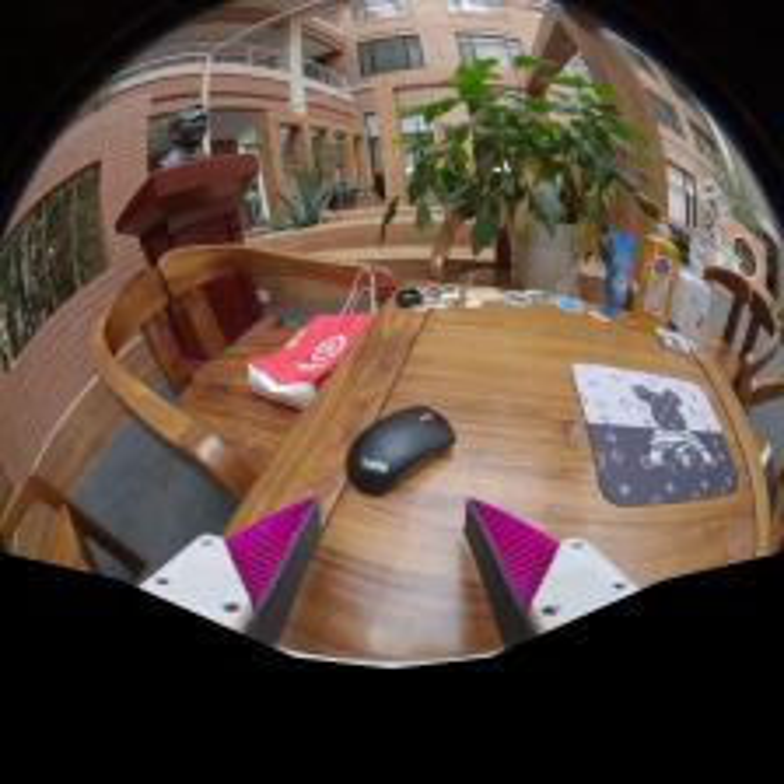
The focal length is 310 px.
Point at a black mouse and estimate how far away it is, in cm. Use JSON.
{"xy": [397, 446], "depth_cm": 24.1}
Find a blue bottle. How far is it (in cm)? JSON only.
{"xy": [621, 246], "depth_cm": 36.6}
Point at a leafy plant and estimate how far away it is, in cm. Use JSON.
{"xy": [516, 166], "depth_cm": 64.8}
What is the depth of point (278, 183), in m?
4.099
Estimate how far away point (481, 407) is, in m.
0.303
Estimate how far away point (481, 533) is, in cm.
12.2
